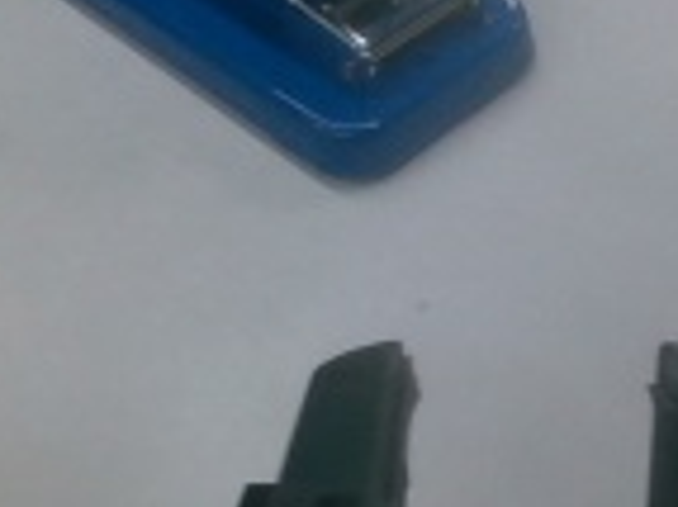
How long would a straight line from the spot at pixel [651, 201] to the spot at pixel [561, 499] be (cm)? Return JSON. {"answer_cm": 5.7}
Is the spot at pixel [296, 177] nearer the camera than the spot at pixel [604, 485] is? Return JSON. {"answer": false}
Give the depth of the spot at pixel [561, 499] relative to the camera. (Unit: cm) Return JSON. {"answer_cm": 13.9}
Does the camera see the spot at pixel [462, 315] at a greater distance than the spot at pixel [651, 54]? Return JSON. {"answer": false}
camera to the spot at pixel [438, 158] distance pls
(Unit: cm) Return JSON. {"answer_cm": 17.9}
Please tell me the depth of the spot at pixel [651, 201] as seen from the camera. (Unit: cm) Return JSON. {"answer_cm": 16.9}
